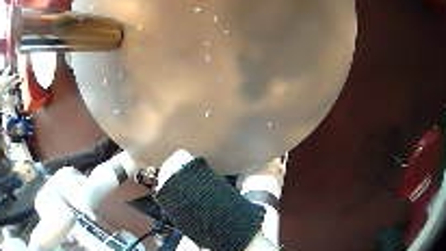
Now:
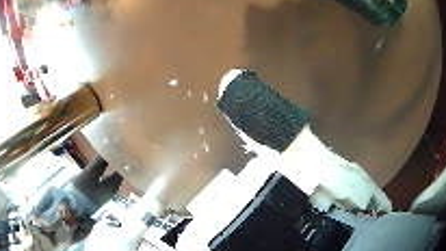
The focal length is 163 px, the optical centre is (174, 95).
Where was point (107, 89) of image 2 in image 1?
[137, 22]
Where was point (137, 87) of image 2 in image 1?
[167, 16]
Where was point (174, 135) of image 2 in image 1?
[184, 51]
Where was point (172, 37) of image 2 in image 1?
out of view
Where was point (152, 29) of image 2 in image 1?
out of view
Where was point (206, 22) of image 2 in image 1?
out of view
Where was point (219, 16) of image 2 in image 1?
out of view
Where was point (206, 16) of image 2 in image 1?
out of view
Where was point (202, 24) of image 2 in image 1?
out of view
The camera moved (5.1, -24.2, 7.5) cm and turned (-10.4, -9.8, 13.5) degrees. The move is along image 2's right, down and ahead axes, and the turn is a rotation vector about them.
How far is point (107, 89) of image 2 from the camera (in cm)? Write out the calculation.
Match in image 1: (137, 22)
Lens distortion: too large to triangulate
Depth by eye ≈ 32.0 cm
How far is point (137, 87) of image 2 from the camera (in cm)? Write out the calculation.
Match in image 1: (167, 16)
Lens distortion: too large to triangulate
Depth by eye ≈ 26.1 cm
